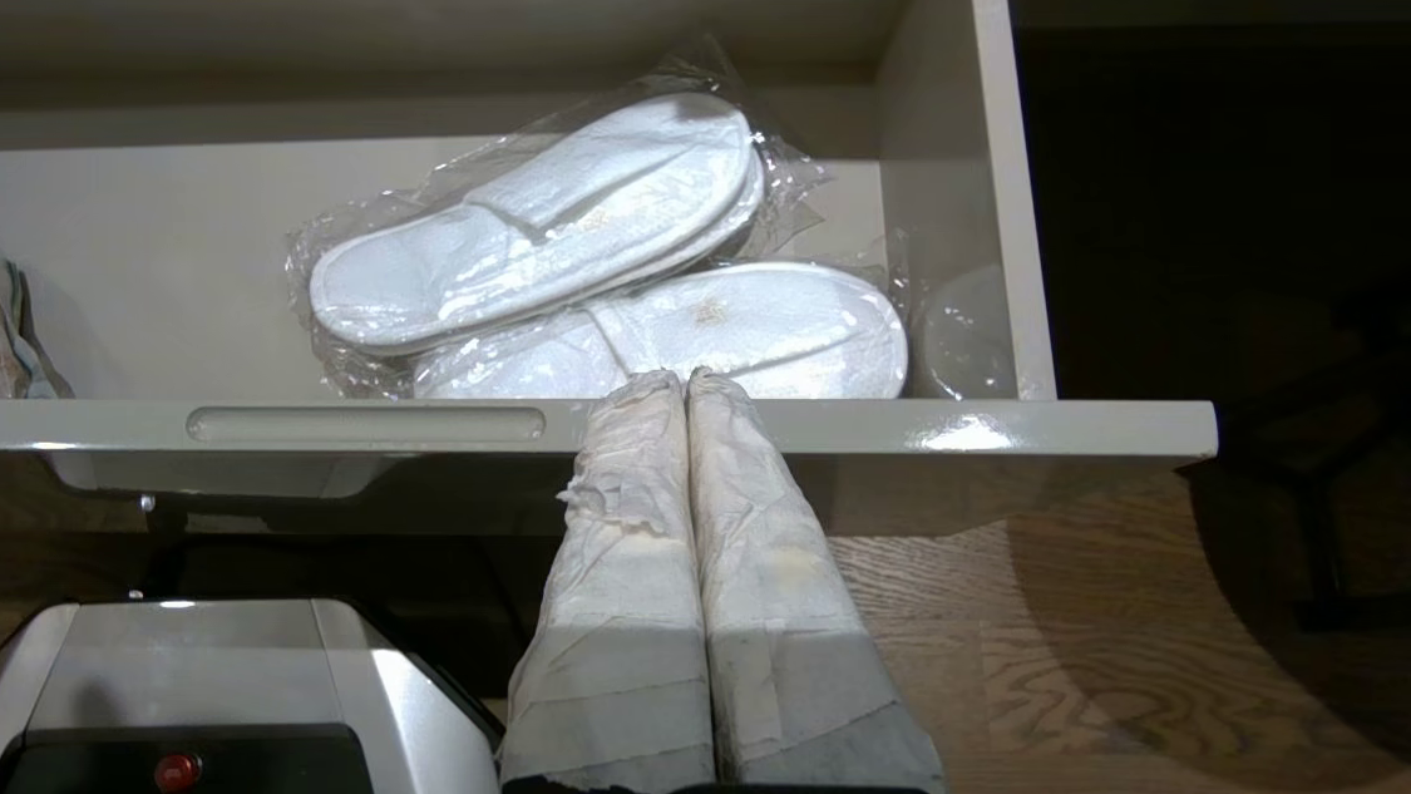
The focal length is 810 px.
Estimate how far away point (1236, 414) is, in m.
0.862
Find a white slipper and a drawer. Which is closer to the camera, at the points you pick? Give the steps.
White slipper: at (583, 220), depth: about 45.8 cm
Drawer: at (137, 128), depth: about 53.7 cm
Comparison: 45.8 < 53.7
Answer: white slipper
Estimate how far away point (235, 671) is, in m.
0.594
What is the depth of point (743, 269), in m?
0.464
